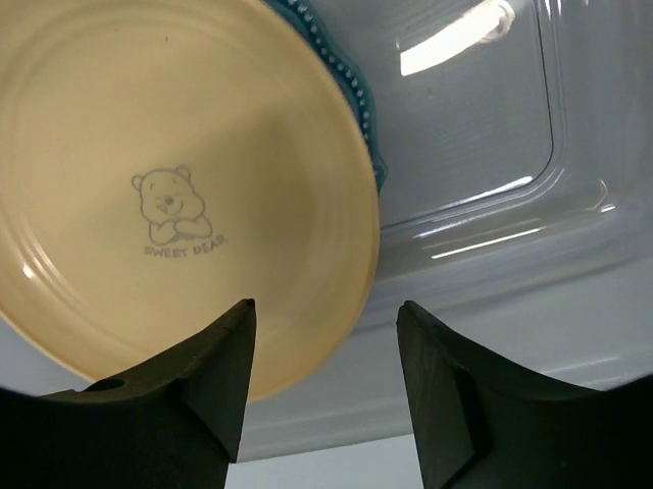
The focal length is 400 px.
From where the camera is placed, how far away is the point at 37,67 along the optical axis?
167 millimetres

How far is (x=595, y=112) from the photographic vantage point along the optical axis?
0.203m

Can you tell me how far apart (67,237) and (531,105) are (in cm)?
24.7

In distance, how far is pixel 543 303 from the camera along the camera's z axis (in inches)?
10.06

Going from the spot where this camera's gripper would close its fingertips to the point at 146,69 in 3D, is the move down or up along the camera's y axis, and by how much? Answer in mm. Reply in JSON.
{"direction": "up", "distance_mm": 97}

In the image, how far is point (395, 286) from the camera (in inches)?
10.13

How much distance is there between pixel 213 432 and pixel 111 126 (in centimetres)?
14.9

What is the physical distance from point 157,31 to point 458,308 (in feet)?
0.729

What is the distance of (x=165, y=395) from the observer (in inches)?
2.67

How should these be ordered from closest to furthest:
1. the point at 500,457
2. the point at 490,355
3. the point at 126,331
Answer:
the point at 500,457
the point at 490,355
the point at 126,331

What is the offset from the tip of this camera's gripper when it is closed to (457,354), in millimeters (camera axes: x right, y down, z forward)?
(31, 2, -57)

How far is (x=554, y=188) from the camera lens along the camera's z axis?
222 millimetres

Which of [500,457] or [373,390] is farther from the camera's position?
[373,390]

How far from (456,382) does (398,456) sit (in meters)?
0.289

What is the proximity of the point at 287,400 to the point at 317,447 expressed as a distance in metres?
0.057

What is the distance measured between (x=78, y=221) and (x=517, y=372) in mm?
208

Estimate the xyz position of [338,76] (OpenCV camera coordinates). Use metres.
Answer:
(0.002, -0.071, 0.164)

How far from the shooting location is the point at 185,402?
0.244 ft

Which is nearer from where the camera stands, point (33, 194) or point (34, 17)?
point (34, 17)

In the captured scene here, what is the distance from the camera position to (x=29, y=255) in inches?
8.04

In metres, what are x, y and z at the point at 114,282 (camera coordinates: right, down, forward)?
(-0.116, 0.018, 0.210)

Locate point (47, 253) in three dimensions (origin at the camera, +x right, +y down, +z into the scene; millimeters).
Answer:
(-148, 2, 206)

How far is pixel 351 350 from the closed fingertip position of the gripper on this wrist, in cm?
14.4

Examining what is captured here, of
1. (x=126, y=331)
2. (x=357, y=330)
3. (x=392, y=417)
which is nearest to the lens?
(x=126, y=331)

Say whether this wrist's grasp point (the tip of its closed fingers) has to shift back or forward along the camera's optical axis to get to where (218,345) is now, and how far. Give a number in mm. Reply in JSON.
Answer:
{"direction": "back", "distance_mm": 50}

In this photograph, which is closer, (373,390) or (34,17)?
(34,17)

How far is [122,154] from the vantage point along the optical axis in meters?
0.185
